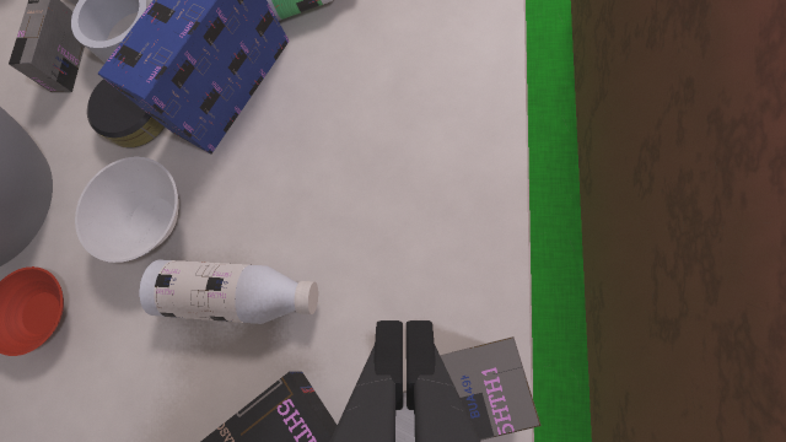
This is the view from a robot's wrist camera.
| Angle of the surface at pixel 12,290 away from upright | 42° |
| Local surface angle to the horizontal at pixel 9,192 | 82° |
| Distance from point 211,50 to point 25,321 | 347 mm |
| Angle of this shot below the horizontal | 72° |
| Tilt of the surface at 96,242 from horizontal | 61° |
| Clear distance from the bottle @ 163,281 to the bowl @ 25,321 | 98 mm |
